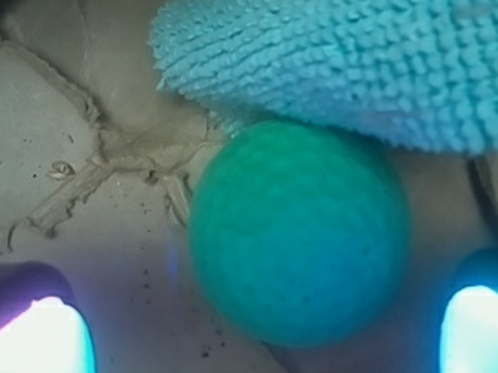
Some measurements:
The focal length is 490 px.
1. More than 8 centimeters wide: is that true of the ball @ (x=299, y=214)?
No.
